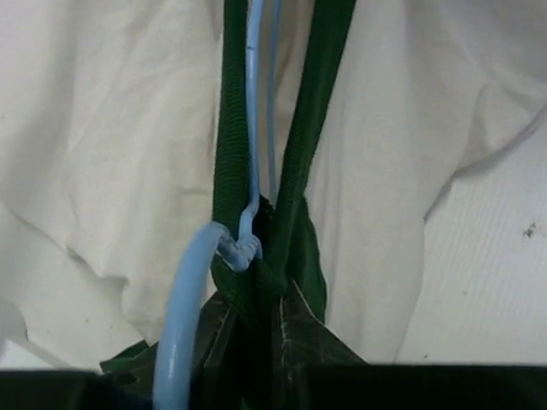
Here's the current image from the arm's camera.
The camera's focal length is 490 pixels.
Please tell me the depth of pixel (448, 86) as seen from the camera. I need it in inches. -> 10.6 inches
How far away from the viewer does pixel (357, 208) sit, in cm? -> 23.9 centimeters
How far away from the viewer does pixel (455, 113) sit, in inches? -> 10.6 inches
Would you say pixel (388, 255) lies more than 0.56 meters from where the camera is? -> No
